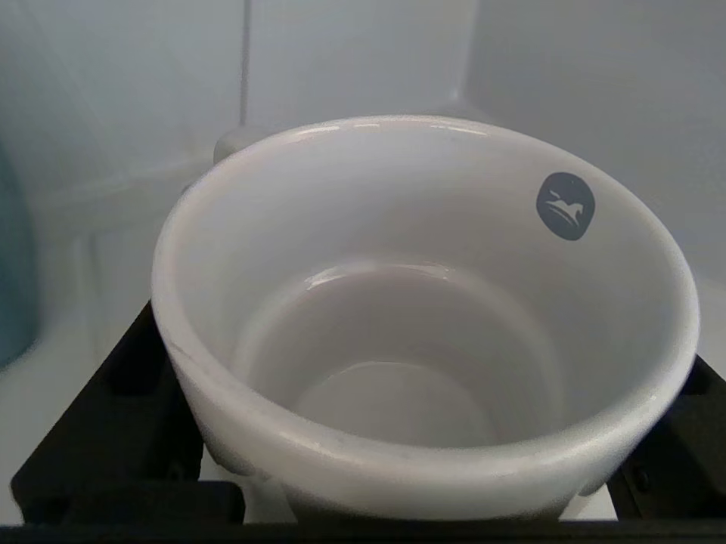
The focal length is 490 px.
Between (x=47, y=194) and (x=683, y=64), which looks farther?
(x=47, y=194)

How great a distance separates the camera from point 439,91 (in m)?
0.25

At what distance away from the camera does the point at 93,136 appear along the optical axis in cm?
18.8

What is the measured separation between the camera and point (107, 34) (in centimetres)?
17.0

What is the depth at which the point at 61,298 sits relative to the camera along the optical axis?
6.47 inches

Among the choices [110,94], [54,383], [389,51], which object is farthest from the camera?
[389,51]

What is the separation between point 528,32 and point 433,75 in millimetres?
52

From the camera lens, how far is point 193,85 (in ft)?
0.64

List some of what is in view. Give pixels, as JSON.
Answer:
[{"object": "white mug", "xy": [426, 316]}]

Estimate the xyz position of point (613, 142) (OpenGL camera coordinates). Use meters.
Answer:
(0.093, 0.048, -0.183)

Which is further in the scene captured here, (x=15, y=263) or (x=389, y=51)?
(x=389, y=51)

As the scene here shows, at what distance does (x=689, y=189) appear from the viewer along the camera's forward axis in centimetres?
16.3

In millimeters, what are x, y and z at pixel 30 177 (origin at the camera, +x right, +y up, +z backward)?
(-129, 37, -185)

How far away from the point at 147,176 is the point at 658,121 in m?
0.20

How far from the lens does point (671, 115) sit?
16.0cm

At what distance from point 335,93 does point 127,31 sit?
0.09 meters

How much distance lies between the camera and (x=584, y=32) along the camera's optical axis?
0.586ft

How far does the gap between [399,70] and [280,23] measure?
2.46 inches
